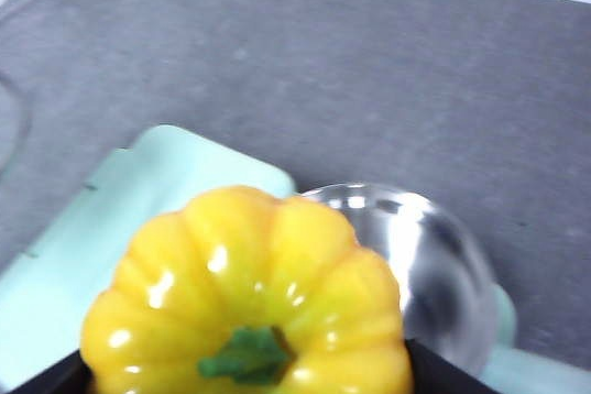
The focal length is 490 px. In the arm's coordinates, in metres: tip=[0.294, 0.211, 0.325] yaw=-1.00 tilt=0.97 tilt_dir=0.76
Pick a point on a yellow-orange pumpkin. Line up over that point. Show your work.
Yellow-orange pumpkin: pixel (244, 342)
Going straight down, the gripper lands at: (251, 359)
Offset right in the picture ≈ 0.005 m
Offset up in the picture ≈ -0.005 m, ignoring height (the point only appears above the landing spot because of the viewpoint)
Picture right, in the arm's axes = (cos(yaw), sin(yaw)) = (cos(-1.00), sin(-1.00)) = (0.540, -0.841)
Picture up, in the arm's axes = (-sin(yaw), cos(yaw)) = (0.841, 0.540)
Move = offset right × picture right + offset up × picture up = 0.005 × (0.540, -0.841) + (-0.005) × (0.841, 0.540) = (-0.002, -0.007) m
New position = tip + move = (0.294, 0.211) + (-0.002, -0.007) = (0.292, 0.204) m
Distance to move = √((-0.002)² + (-0.007)²) = 0.007 m
Lined up before the move (within 0.02 m)? 0.007 < 0.02, so yes
